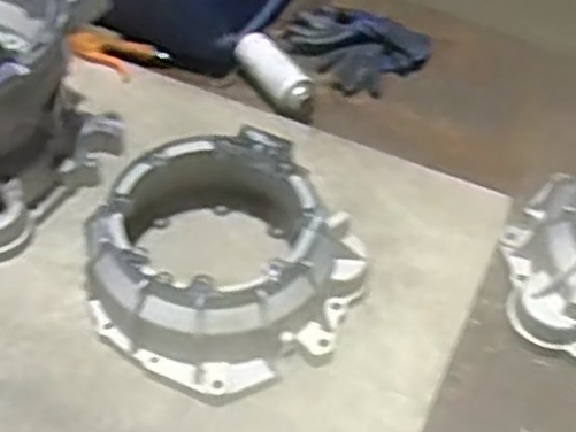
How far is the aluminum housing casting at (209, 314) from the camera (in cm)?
100.7
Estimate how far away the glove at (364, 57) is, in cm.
134.1
